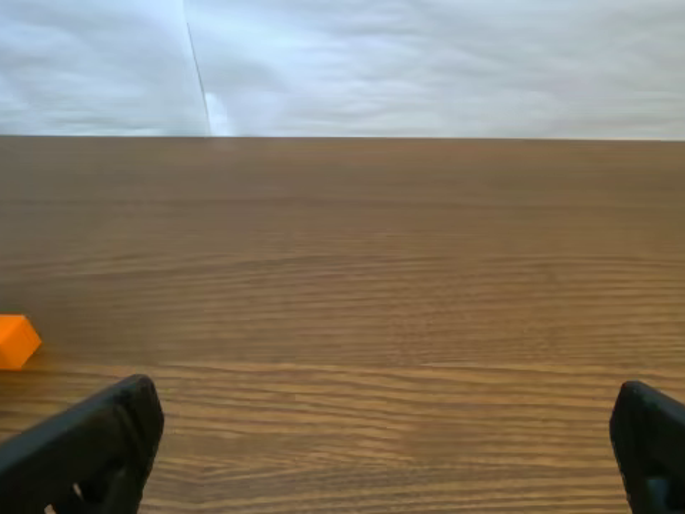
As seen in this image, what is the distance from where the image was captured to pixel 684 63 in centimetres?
52.1

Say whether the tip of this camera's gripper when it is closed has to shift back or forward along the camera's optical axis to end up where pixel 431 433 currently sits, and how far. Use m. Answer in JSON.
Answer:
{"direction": "forward", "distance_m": 0.171}

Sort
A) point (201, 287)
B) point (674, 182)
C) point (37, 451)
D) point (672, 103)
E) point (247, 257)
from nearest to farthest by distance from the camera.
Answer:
point (37, 451)
point (201, 287)
point (247, 257)
point (674, 182)
point (672, 103)

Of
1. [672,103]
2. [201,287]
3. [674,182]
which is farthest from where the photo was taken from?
[672,103]

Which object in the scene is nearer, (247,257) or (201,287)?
(201,287)

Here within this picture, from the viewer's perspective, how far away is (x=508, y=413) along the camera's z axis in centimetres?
27.6

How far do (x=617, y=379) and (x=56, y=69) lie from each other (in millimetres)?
694

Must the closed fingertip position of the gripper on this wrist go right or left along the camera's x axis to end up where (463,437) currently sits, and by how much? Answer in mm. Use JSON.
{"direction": "right", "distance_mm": 61}

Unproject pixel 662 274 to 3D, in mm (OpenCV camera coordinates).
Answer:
(270, 15, 369)

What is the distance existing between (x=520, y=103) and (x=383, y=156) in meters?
0.187

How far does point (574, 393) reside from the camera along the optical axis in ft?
0.928

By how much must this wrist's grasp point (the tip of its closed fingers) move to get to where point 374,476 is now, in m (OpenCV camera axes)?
(0.008, 0.088, 0.153)

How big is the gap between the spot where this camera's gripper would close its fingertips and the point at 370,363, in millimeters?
220

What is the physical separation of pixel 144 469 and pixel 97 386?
0.251 metres

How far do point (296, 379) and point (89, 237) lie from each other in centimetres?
27.0

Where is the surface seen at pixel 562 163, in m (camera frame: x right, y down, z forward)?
(0.263, -0.111, 0.535)

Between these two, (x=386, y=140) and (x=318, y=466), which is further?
(x=386, y=140)

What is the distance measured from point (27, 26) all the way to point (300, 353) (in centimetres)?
54.2

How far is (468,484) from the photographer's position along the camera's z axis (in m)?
0.244

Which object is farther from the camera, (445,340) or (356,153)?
(356,153)

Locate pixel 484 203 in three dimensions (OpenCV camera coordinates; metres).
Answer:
(0.147, -0.055, 0.473)

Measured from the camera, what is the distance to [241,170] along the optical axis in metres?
0.553

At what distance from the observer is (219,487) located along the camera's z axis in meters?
0.253

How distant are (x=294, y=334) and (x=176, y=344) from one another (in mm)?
83

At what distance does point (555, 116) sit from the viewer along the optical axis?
1.887 ft

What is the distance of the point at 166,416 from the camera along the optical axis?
291 mm

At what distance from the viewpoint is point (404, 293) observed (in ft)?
1.209
